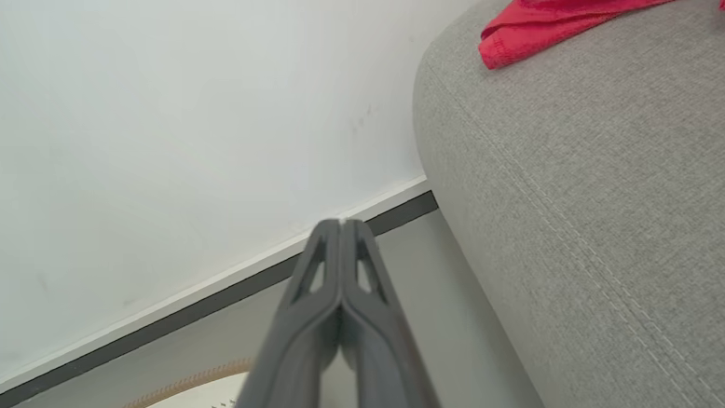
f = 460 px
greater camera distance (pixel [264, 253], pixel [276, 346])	Pixel [264, 253]
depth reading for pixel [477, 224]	33 centimetres
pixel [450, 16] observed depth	58 centimetres
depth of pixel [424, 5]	57 centimetres
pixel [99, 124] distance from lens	57 centimetres
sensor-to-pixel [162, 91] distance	57 centimetres
